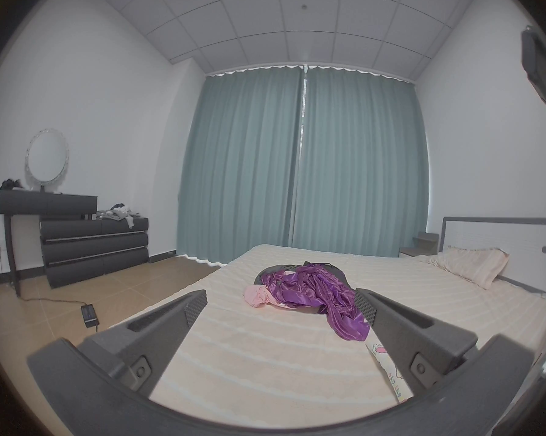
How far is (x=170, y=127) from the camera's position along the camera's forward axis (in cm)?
162.9

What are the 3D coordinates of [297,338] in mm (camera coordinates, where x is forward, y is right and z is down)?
(366, 63, 330)

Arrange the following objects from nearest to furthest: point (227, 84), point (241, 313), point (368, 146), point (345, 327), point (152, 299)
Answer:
point (345, 327) → point (241, 313) → point (152, 299) → point (368, 146) → point (227, 84)

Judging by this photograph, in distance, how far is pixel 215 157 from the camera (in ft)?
6.296

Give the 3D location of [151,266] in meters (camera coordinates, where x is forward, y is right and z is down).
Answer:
(1.547, -1.422, 0.568)

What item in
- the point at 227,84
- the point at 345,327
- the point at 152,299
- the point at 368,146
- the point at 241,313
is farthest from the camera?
the point at 227,84

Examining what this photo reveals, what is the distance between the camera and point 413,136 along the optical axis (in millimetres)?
1443

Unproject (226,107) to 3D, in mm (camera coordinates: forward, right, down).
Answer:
(1882, -669, -1541)

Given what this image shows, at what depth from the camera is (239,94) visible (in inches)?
72.60

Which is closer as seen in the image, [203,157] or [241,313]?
[241,313]

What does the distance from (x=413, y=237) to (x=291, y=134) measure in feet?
6.575

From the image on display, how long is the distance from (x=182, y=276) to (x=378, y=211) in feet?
7.459

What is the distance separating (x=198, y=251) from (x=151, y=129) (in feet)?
5.510

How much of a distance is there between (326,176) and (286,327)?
1.592 m

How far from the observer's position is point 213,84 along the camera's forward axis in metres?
1.922

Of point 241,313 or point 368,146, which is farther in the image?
point 368,146

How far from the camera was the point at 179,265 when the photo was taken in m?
1.774

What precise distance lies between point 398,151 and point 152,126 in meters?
3.021

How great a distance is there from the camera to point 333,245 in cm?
167.4

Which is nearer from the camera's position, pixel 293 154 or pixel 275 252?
pixel 275 252

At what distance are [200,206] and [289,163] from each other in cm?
125.2

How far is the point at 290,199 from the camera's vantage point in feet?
5.728

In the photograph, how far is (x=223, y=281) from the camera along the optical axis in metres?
0.685
